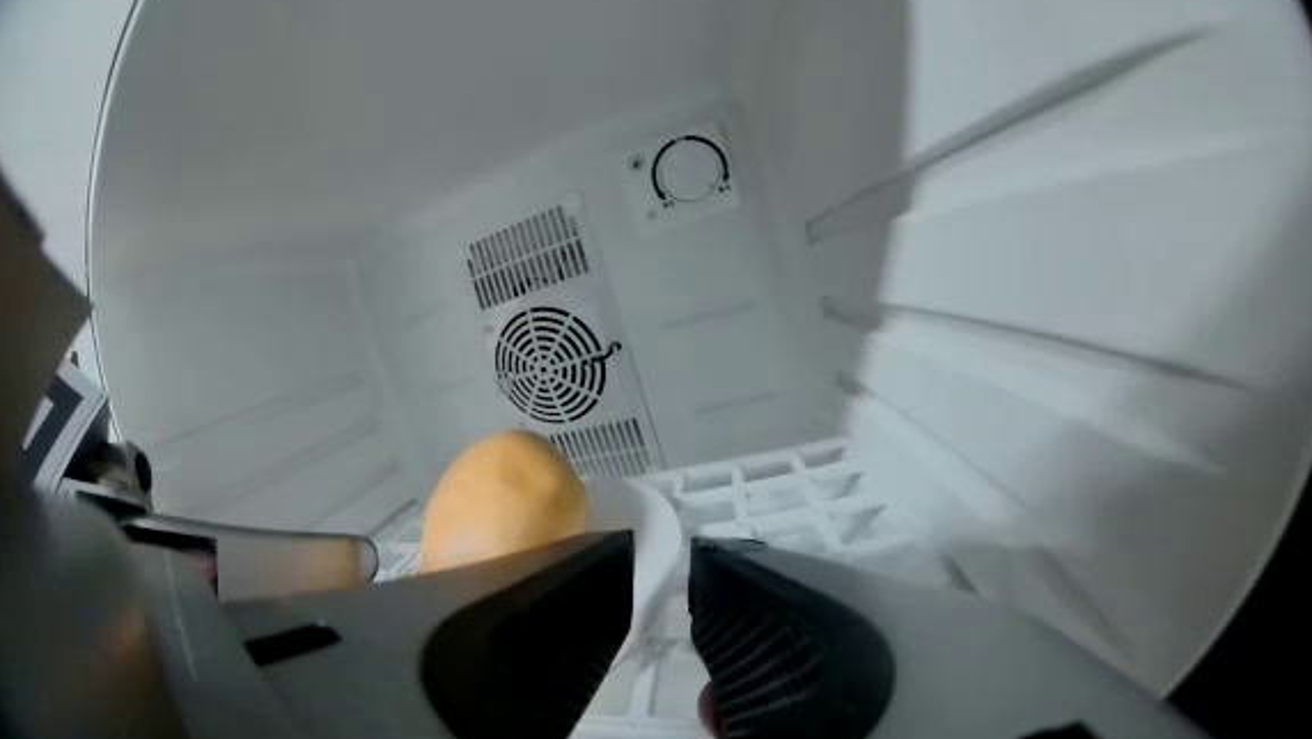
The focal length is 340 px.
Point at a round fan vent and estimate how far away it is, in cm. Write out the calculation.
Position in the image: (549, 354)
Edges: (501, 331), (600, 397)
Size in the image = sqrt((600 - 501)**2 + (397 - 331)**2) = 119 px
Physical size ~ 8.0 cm
Depth = focal length * physical size / size in the image = 340 * 8.0 / 119 = 22.9 cm
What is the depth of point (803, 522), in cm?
13.7
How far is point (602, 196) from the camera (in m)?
0.195
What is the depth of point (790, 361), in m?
0.203
